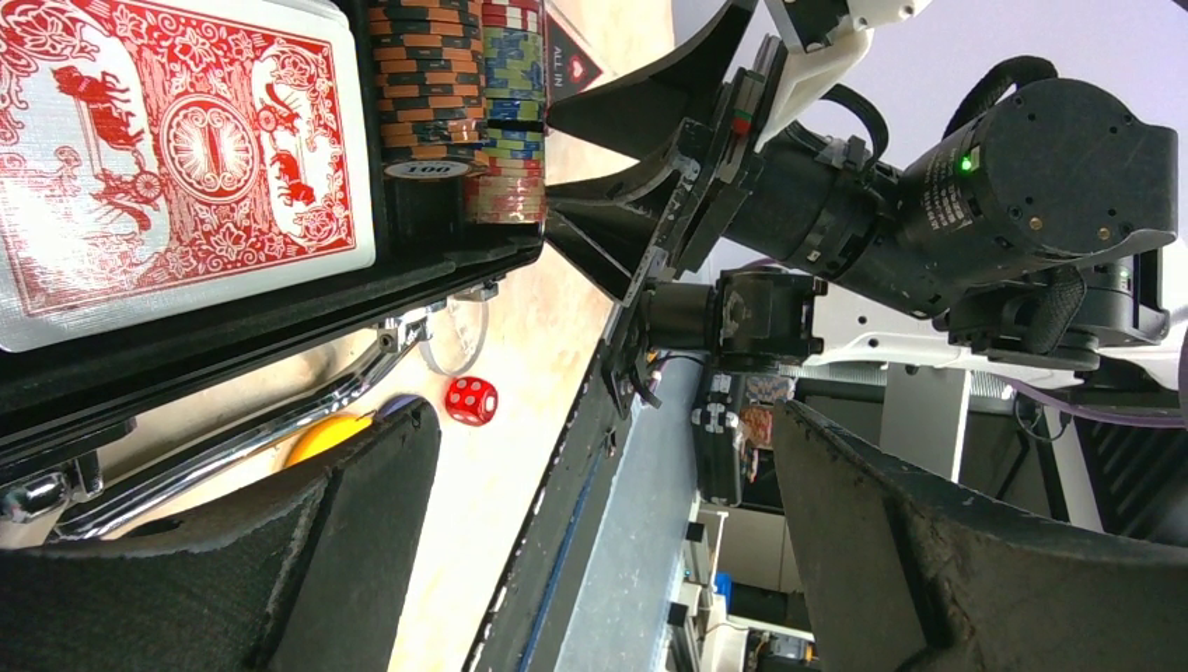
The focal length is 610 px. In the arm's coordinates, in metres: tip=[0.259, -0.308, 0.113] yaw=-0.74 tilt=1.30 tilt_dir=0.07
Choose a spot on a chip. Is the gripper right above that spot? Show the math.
Chip: pixel (439, 161)
Spot straight below the gripper: (292, 385)
Offset right in the image ≈ 0.023 m
Offset up in the image ≈ 0.068 m
Image right, in the arm's axes = (cos(yaw), sin(yaw)) = (cos(-0.74), sin(-0.74)) = (0.738, -0.674)
Image up, in the arm's axes = (-sin(yaw), cos(yaw)) = (0.674, 0.738)
Move = offset right × image right + offset up × image up = 0.023 × (0.738, -0.674) + 0.068 × (0.674, 0.738) = (0.063, 0.035) m
Target = tip + move = (0.259, -0.308) + (0.063, 0.035) = (0.322, -0.273) m
Length of the move = √(0.063² + 0.035²) = 0.072 m
Lined up (within 0.02 m)? 0.072 ≥ 0.02, so no
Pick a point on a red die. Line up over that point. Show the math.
Red die: pixel (472, 398)
Spot straight below the gripper: (292, 385)
Offset right in the image ≈ 0.091 m
Offset up in the image ≈ -0.021 m
Image right, in the arm's axes = (cos(yaw), sin(yaw)) = (cos(-0.74), sin(-0.74)) = (0.738, -0.674)
Image up, in the arm's axes = (-sin(yaw), cos(yaw)) = (0.674, 0.738)
Move = offset right × image right + offset up × image up = 0.091 × (0.738, -0.674) + (-0.021) × (0.674, 0.738) = (0.053, -0.077) m
Target = tip + move = (0.259, -0.308) + (0.053, -0.077) = (0.312, -0.385) m
Length of the move = √(0.053² + (-0.077)²) = 0.093 m
Lined up before moving (within 0.02 m)? 0.093 ≥ 0.02, so no
